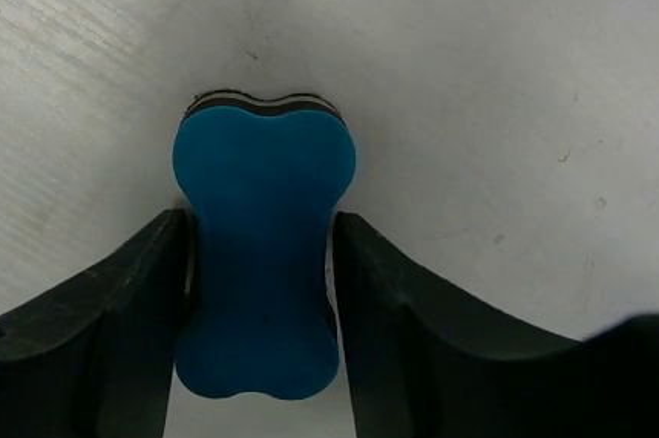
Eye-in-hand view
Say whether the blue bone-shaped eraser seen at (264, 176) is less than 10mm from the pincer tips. no
